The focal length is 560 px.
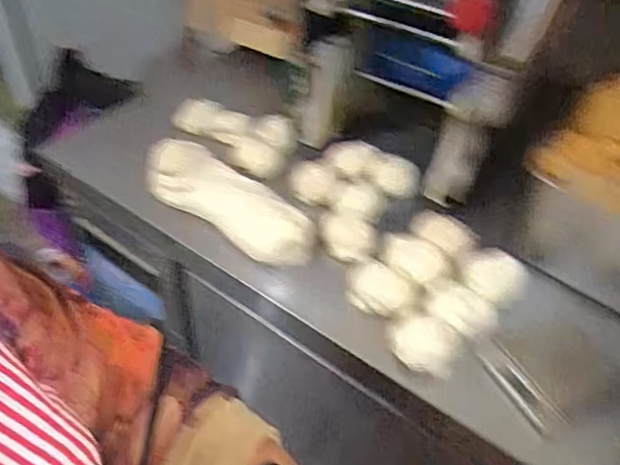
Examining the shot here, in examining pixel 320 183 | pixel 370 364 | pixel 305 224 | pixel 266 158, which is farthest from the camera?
pixel 266 158

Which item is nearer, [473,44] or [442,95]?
[473,44]

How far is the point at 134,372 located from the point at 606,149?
607mm

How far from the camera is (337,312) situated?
693 millimetres

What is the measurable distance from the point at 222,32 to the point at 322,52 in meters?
0.49

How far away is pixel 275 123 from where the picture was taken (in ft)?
2.99

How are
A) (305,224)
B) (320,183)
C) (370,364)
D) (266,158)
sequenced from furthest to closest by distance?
1. (266,158)
2. (320,183)
3. (305,224)
4. (370,364)

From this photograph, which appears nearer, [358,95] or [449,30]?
[449,30]

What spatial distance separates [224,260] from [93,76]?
862 millimetres

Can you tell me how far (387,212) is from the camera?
2.646ft

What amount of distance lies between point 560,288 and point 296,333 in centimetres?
33.9

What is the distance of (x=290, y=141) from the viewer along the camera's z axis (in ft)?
2.98

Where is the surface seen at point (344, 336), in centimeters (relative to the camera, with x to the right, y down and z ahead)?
(4.0, 12.3, 66.3)

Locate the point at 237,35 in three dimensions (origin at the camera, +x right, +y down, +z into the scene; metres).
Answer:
(-0.156, -0.422, 1.189)

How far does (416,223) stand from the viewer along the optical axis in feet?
2.56

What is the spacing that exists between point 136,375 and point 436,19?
578 millimetres

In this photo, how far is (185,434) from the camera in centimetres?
32.1

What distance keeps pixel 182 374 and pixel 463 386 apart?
37.2cm

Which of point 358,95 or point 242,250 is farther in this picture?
point 358,95

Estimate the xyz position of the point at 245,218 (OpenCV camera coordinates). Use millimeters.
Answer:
(-89, -19, 756)

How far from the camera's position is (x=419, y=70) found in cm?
82.0

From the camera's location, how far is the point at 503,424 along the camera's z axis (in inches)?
23.46

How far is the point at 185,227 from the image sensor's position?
0.78 m
